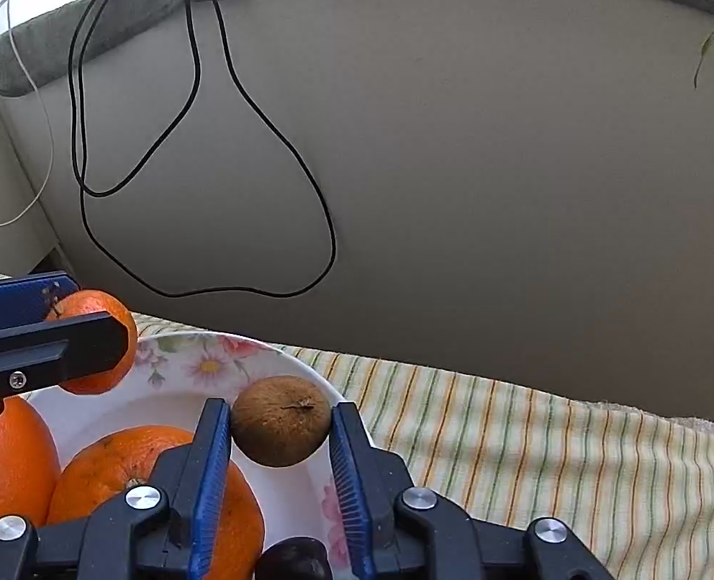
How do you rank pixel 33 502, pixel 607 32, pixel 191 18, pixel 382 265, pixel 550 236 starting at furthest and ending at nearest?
pixel 382 265
pixel 550 236
pixel 191 18
pixel 607 32
pixel 33 502

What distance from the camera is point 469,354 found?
45.0 centimetres

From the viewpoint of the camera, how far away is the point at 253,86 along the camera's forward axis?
316 mm

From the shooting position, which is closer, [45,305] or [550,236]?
[45,305]

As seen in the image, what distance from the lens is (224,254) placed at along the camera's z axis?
45.3 cm

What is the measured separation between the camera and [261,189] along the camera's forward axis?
0.385m

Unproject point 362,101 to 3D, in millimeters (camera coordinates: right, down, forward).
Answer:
(8, -138, 307)

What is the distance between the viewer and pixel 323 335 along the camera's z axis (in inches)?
19.41

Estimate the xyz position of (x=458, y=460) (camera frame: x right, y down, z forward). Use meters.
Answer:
(0.044, 0.069, 0.171)

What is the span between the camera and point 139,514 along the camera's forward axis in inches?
2.55

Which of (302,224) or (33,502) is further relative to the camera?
(302,224)

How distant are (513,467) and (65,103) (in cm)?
48.8

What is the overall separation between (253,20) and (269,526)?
31.8 centimetres

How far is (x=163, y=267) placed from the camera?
492 millimetres

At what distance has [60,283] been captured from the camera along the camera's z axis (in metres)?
0.136

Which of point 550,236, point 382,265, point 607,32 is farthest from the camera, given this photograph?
point 382,265

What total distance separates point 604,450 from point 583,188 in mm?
210

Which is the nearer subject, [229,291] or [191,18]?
[191,18]

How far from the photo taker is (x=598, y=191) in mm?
299

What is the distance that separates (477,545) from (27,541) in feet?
0.257

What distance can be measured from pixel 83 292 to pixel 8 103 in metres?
0.458

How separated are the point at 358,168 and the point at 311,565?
0.296 m

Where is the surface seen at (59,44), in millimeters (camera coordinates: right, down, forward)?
(-274, -245, 309)
